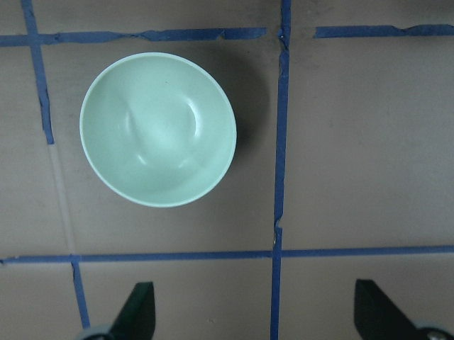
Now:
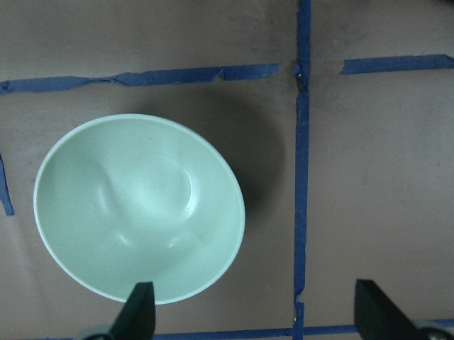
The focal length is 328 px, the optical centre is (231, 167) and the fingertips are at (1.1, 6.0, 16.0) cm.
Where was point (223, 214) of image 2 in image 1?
[219, 142]
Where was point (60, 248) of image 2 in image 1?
[98, 163]
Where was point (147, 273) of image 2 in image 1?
[158, 187]
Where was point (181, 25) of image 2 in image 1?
out of view
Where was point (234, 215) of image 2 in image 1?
[228, 143]
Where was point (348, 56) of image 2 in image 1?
[319, 24]
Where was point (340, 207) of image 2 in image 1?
[312, 146]
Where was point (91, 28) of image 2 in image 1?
out of view
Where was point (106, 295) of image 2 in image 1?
[129, 197]
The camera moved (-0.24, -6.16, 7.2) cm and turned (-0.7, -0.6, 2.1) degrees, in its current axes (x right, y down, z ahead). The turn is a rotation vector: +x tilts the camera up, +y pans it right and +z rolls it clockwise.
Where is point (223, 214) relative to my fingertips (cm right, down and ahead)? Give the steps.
In image 1: (219, 142)
Lens distortion: small
With the camera's turn undone = (219, 142) rotated by (0.7, 0.6, -2.1) degrees = (221, 138)
Disparity in y = 138 - 214 = -76 px
Pixels from centre = 138 - 167 = -29 px
Depth = (focal length * move down - pixels from centre * move ahead) / disparity = (328 * (-6.16) - (-29) * 7.2) / (-76) = (-2020.48 - (-208.8)) / (-76) = -1811.68 / (-76) = 23.8 cm
Right of the camera = (x - centre x) * depth / focal length = (223 - 231) * 23.8 / 328 = -0.6 cm
Down from the camera = (y - centre y) * depth / focal length = (214 - 167) * 23.8 / 328 = 3.4 cm
From the fingertips = (right, down, depth) - fingertips = (-0.6, 3.4, 23.8) - (1.1, 6.0, 16.0) = (-1.7, -2.6, 7.8) cm
Between the fingers? no
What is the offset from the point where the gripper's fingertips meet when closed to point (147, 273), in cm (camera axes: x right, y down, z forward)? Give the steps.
In image 1: (158, 187)
Lens distortion: small
With the camera's turn undone = (158, 187) rotated by (0.7, 0.6, -2.1) degrees = (162, 186)
Disparity in y = 186 - 273 = -87 px
Pixels from centre = 186 - 167 = 19 px
Depth = (focal length * move down - pixels from centre * move ahead) / disparity = (328 * (-6.16) - 19 * 7.2) / (-87) = (-2020.48 - 136.8) / (-87) = -2157.28 / (-87) = 24.8 cm
Right of the camera = (x - centre x) * depth / focal length = (147 - 231) * 24.8 / 328 = -6.4 cm
Down from the camera = (y - centre y) * depth / focal length = (273 - 167) * 24.8 / 328 = 8.0 cm
From the fingertips = (right, down, depth) - fingertips = (-6.4, 8.0, 24.8) - (1.1, 6.0, 16.0) = (-7.5, 2.0, 8.8) cm
Between the fingers? no
